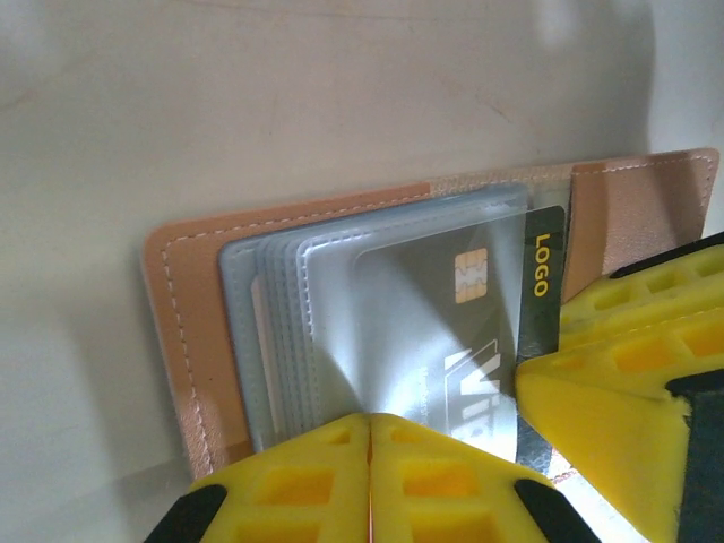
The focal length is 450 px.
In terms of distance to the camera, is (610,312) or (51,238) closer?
(51,238)

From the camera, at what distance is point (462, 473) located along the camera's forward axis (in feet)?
0.23

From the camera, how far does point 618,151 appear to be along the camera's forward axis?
0.13 meters

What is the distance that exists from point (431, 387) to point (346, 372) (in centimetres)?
2.2

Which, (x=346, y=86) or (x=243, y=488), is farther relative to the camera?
(x=346, y=86)

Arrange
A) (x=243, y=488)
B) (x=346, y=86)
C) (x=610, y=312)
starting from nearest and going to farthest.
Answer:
(x=243, y=488)
(x=346, y=86)
(x=610, y=312)

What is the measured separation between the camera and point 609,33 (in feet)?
0.37

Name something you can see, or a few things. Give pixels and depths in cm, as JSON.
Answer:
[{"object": "card holder", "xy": [181, 328], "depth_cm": 7.7}]

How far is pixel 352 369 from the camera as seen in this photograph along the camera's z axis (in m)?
0.09

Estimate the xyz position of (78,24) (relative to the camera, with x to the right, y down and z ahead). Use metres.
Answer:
(-0.040, -0.035, 0.062)

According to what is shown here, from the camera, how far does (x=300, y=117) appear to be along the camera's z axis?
0.265 ft

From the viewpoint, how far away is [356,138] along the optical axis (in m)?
0.09

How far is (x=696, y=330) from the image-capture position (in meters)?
0.09

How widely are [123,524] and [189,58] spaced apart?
87 mm

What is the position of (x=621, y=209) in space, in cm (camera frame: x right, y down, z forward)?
(7.5, -1.8, 12.8)

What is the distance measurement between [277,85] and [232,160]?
0.01 meters

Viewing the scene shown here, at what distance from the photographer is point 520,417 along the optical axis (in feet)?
0.37
